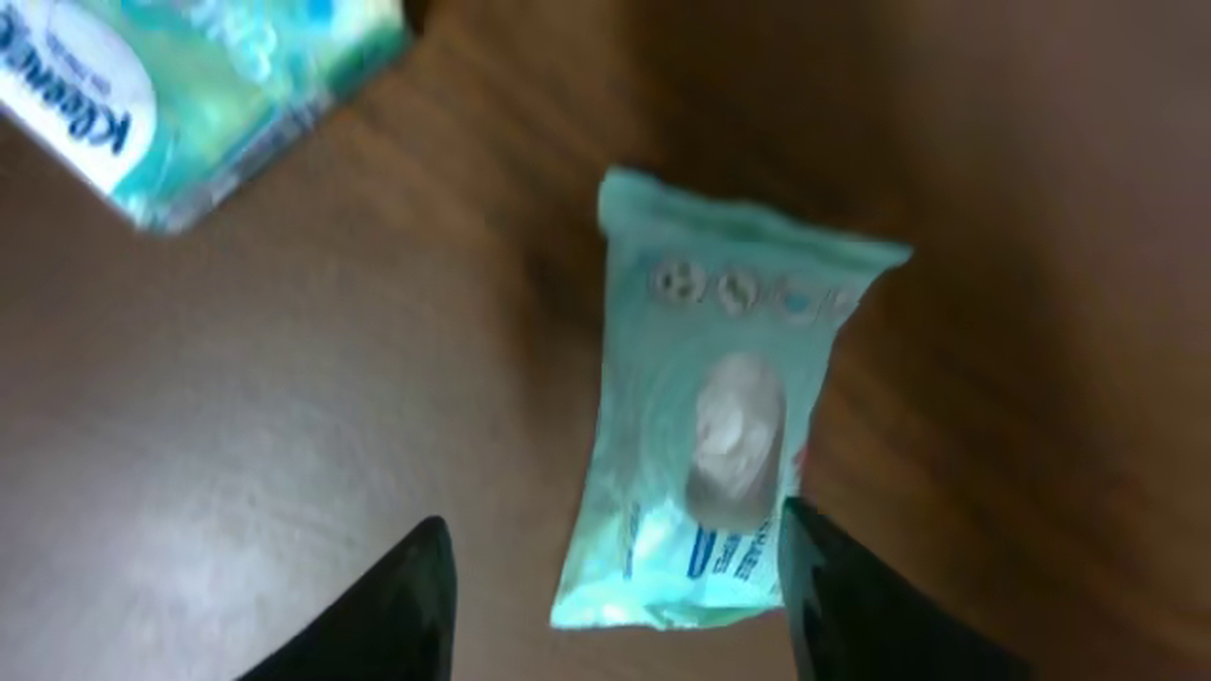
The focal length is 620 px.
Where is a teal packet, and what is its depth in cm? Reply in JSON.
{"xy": [738, 284], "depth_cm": 15.7}
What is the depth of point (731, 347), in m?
0.15
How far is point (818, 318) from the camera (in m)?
0.16
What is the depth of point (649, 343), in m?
0.15
